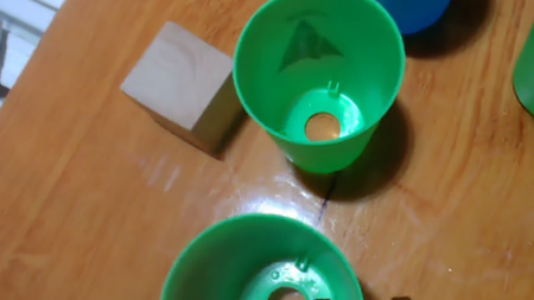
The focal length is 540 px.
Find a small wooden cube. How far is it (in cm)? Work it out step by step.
Position in the image: (179, 84)
Edge pixels: (141, 57), (237, 117)
Size in pixels = √((237 − 141)² + (117 − 57)²) = 113 px
Real size ≈ 6.5 cm
Depth = focal length × real size / size in pixels = 540 × 6.5 / 113 = 31.1 cm
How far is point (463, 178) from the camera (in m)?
0.31
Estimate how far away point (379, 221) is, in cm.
31.3
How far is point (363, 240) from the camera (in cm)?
31.2
